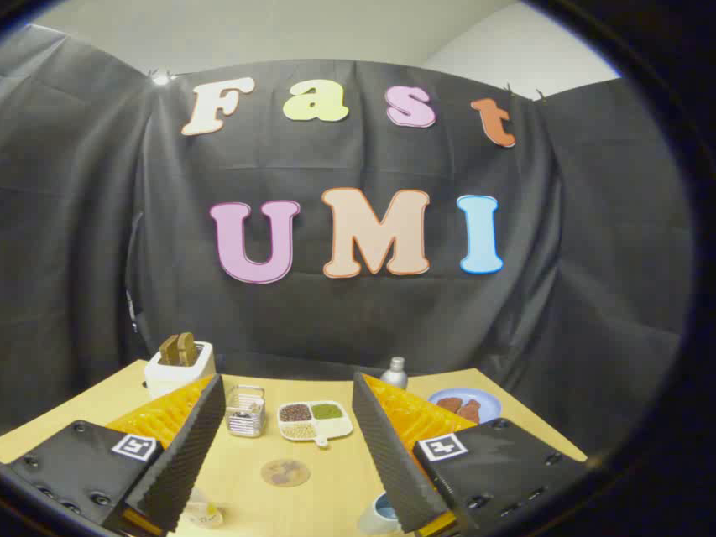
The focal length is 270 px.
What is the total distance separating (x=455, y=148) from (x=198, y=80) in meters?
1.149

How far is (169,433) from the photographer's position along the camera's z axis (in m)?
0.064

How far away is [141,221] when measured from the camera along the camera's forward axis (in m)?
0.737

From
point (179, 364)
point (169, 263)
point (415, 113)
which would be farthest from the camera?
point (415, 113)

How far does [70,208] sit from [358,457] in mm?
1034

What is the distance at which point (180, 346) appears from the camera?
0.463m

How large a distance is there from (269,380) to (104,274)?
656 mm

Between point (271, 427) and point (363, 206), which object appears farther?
point (363, 206)

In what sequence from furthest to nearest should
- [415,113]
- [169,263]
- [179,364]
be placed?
[415,113] → [169,263] → [179,364]

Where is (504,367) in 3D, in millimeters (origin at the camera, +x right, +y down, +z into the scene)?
(624, 448, 941)

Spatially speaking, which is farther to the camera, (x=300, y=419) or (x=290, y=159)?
(x=290, y=159)

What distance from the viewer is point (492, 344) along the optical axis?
3.190 feet

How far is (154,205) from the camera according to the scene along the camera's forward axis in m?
0.745

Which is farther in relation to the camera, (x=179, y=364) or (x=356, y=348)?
(x=356, y=348)

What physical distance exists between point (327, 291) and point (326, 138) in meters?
0.614

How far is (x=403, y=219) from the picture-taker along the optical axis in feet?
3.034

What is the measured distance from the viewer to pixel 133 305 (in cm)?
71.9

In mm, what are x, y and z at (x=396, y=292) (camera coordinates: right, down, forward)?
(133, 92, 929)

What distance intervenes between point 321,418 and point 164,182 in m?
0.988

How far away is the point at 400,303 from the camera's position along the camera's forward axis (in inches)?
36.71

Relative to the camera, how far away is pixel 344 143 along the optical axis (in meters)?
0.882

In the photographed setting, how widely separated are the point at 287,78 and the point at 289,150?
1.410 ft

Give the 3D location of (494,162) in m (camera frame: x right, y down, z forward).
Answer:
(0.601, -0.497, 0.977)
